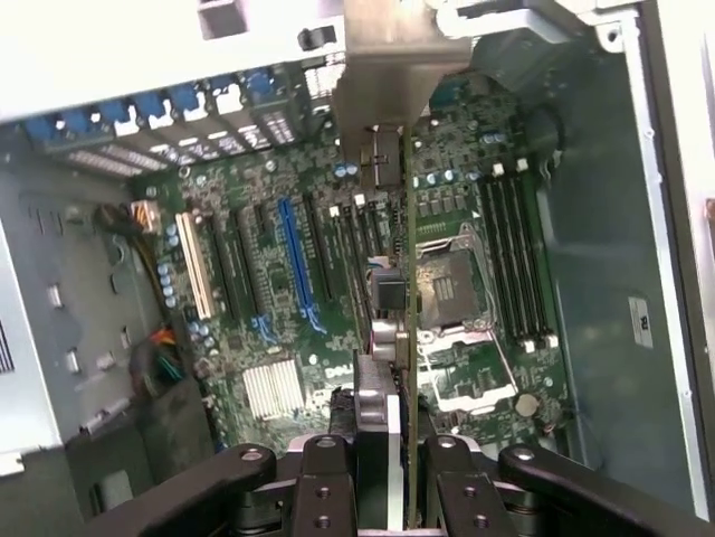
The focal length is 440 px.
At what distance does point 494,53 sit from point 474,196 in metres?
0.116

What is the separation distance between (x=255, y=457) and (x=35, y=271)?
0.206 meters

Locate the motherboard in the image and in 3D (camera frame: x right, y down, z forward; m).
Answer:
[269, 337], at (-0.072, 0.053, 0.368)

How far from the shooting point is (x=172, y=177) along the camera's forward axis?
360mm

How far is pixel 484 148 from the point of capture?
364 mm

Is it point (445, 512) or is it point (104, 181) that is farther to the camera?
point (104, 181)

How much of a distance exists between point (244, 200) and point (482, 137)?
0.665ft

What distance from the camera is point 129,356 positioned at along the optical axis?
308 mm

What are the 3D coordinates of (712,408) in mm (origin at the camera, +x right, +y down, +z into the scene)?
(188, 71, 229)

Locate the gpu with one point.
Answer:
(403, 324)

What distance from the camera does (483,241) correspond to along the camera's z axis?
0.369 metres

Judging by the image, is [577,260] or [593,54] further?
[577,260]

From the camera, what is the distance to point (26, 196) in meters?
0.239

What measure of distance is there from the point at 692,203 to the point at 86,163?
1.172 ft

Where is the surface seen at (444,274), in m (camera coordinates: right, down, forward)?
(0.073, 0.001, 0.369)

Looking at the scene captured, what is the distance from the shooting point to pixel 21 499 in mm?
221

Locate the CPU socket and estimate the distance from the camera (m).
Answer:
(446, 295), 0.371 m

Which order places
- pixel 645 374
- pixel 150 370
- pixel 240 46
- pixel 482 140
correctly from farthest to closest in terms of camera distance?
pixel 482 140, pixel 150 370, pixel 645 374, pixel 240 46

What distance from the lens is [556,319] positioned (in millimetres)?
377

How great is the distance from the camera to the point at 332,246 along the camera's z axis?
36.5 centimetres
